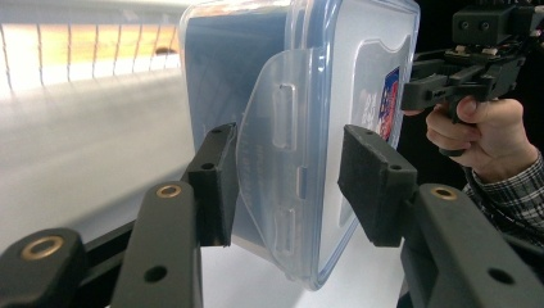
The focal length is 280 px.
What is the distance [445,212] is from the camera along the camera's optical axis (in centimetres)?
6.9

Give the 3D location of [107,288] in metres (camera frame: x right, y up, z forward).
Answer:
(-0.039, -0.032, 0.066)

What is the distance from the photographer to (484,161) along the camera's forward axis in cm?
31.8

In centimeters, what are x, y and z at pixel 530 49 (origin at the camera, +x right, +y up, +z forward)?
(25.1, 10.2, 26.9)

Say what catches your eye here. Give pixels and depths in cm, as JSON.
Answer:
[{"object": "container", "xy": [302, 128], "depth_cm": 12.2}, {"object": "basket", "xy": [77, 58], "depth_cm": 31.4}]

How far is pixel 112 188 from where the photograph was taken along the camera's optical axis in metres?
0.259

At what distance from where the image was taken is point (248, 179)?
0.158m

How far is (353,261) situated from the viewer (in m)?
0.377

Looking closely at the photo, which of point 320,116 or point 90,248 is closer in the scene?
point 90,248

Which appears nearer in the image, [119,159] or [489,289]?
[489,289]

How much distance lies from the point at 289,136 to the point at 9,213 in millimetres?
228

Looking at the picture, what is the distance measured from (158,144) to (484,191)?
0.397 m

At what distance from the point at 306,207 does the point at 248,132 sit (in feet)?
0.157

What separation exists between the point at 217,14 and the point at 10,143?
22.9 centimetres

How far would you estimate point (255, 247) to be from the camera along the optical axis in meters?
0.174

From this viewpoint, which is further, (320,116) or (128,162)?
(128,162)

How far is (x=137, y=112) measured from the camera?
0.328 metres

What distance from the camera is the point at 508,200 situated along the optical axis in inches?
12.81
